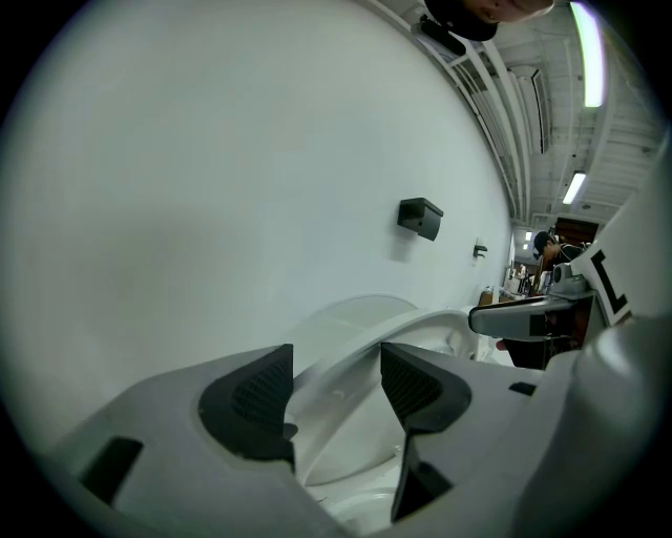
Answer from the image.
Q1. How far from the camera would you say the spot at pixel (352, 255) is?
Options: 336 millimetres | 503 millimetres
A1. 503 millimetres

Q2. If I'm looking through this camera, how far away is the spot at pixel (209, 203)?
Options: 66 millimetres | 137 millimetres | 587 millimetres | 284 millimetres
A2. 284 millimetres

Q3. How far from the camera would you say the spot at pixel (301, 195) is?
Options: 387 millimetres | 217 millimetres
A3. 387 millimetres

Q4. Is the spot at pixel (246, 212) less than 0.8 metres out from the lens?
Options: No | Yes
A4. Yes

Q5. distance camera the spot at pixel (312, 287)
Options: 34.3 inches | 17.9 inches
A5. 17.9 inches

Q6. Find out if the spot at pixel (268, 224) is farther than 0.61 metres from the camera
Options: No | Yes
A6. No

